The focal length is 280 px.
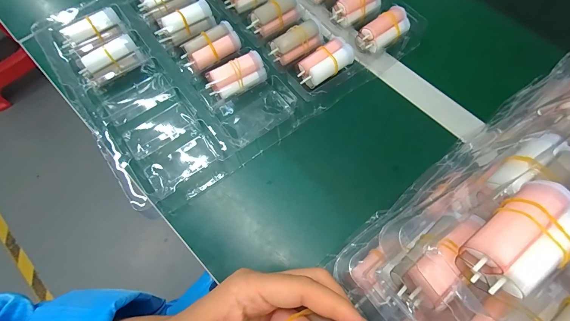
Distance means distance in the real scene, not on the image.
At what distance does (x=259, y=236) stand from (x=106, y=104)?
0.737ft

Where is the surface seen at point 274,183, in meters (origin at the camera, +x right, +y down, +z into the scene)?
(-0.011, 0.025, 0.297)

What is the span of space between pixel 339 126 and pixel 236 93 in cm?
12.4

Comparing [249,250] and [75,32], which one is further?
[75,32]

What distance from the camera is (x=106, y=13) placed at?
0.323 metres

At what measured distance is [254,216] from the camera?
0.931 feet

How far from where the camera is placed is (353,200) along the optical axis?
290 millimetres

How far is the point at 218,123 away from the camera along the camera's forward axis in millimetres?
315

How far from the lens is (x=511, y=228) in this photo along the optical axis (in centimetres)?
14.7

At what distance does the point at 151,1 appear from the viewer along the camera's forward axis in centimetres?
34.3

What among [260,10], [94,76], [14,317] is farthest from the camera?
[260,10]

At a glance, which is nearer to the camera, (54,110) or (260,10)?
(260,10)

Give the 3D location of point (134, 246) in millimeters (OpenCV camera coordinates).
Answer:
(-461, 265, 857)

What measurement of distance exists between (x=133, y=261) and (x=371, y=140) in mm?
848

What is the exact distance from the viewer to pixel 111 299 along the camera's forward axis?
215 mm

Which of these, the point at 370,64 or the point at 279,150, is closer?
the point at 279,150

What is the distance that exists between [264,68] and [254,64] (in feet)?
0.044

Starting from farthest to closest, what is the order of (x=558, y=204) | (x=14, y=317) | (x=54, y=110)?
(x=54, y=110) > (x=14, y=317) > (x=558, y=204)

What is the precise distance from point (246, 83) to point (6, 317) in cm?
28.9

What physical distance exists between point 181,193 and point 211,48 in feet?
0.545

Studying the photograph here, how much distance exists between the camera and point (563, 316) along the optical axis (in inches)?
5.52

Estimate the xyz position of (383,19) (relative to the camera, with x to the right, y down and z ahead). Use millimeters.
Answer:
(120, -172, 341)

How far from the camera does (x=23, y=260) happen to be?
784 mm
